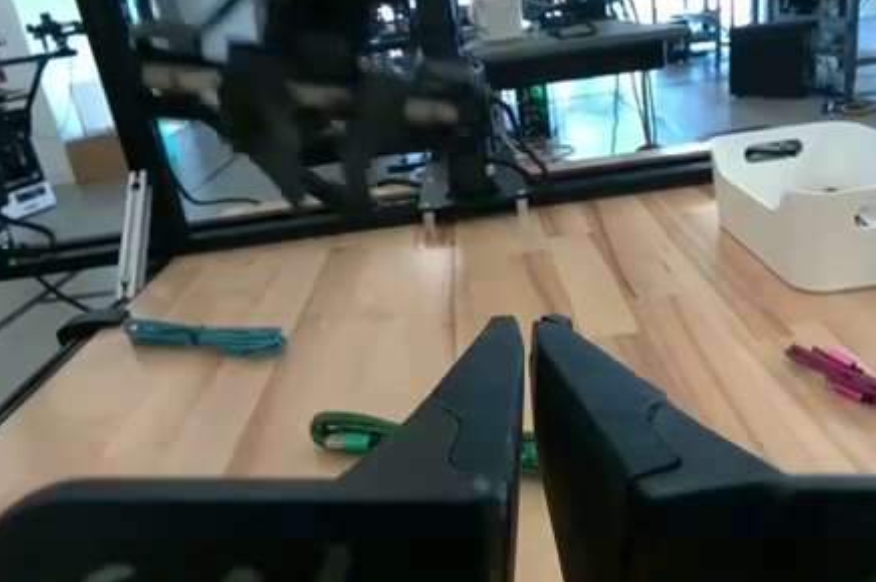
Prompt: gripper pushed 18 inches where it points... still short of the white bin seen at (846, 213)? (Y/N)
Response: N

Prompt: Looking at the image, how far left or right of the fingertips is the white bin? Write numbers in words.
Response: ten inches to the right

